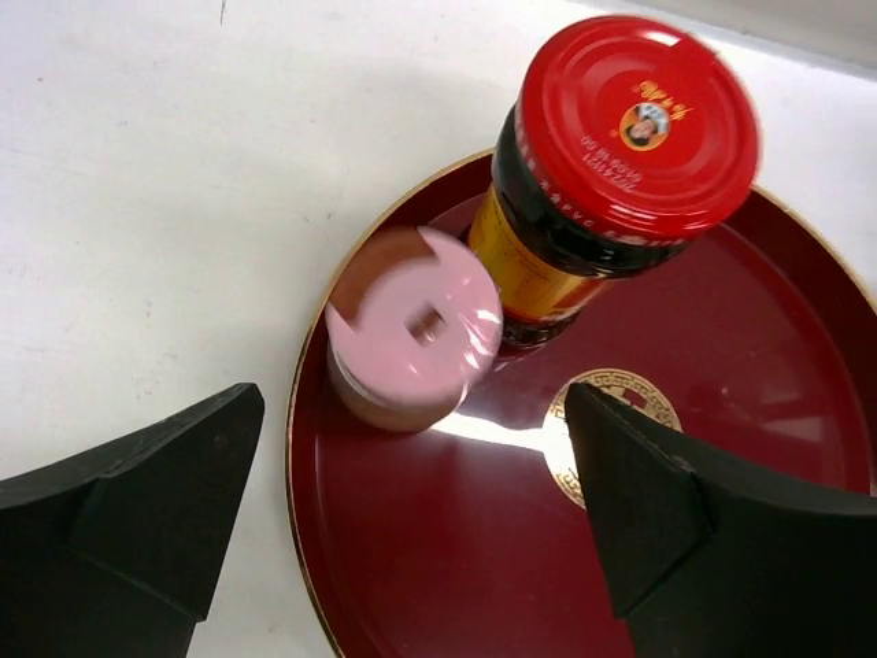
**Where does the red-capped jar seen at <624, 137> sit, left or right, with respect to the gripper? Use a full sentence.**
To grasp the red-capped jar seen at <624, 137>, the jaws have to slide right.

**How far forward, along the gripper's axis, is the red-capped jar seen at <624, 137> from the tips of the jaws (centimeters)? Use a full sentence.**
Counting only the direction the gripper points, the red-capped jar seen at <624, 137> is ahead of the jaw tips by 4.2 cm.

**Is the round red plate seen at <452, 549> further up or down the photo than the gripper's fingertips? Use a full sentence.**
The round red plate seen at <452, 549> is further down in the photo.

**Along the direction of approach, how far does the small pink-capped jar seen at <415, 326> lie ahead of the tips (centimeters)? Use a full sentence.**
Depth-wise, along the approach, the small pink-capped jar seen at <415, 326> lies in front of the fingers by 1.1 cm.

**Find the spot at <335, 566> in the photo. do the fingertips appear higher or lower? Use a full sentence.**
In the photo, the fingertips appear higher than the spot at <335, 566>.

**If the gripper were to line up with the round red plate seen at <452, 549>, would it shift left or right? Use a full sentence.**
To reach the round red plate seen at <452, 549>, the hand has to go right.

